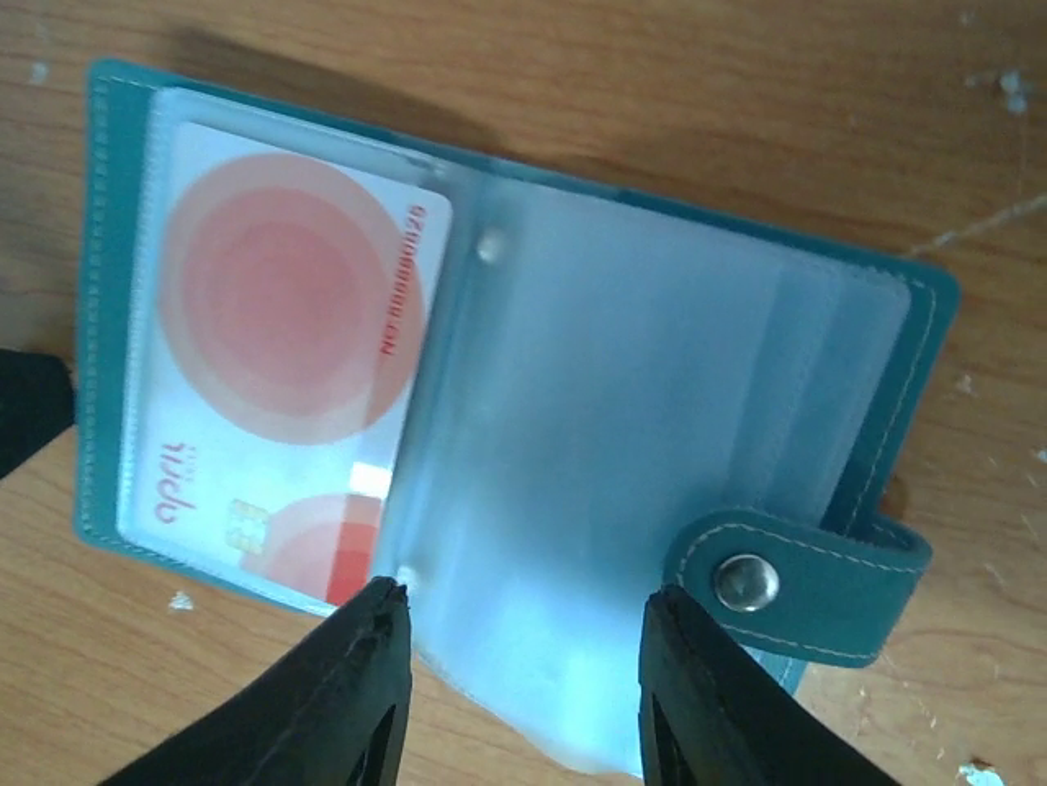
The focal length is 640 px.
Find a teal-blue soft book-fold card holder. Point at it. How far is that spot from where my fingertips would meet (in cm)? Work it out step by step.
Where the fingertips would meet: pixel (532, 608), depth ~ 9.6 cm
Teal-blue soft book-fold card holder: pixel (666, 392), depth ~ 10.6 cm
Forward = object depth - fingertip depth = 10.6 - 9.6 = 1.0 cm
Right of the fingertips ~ 2.2 cm
Down from the fingertips ~ -3.2 cm
Distance = sqrt(forward**2 + right**2 + down**2) = sqrt(1.0**2 + 2.2**2 + (-3.2)**2) = 4.0 cm
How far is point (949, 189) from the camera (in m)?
0.102
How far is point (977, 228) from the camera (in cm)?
10.2
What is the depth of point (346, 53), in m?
0.124
